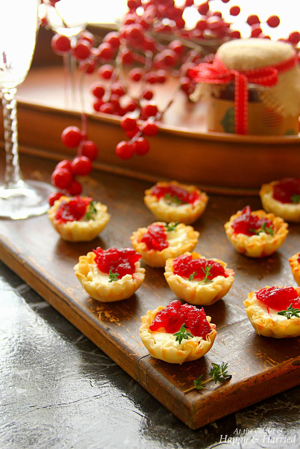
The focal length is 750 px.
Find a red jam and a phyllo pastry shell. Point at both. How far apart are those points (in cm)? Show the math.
Red jam: pixel (180, 318), depth ≈ 45.8 cm
Phyllo pastry shell: pixel (169, 342), depth ≈ 44.4 cm
Difference across the image ≈ 1.5 cm
Depth difference = 45.8 − 44.4 = 1.4 cm
Total distance = √(difference across the image² + depth difference²) = √(1.5² + 1.4²) = 2.1 cm
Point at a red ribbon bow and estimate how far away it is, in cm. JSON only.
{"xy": [239, 83], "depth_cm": 62.1}
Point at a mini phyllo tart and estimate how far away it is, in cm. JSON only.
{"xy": [177, 333], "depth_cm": 44.9}
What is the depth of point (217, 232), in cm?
61.1
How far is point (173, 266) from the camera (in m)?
0.520
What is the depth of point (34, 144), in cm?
75.9
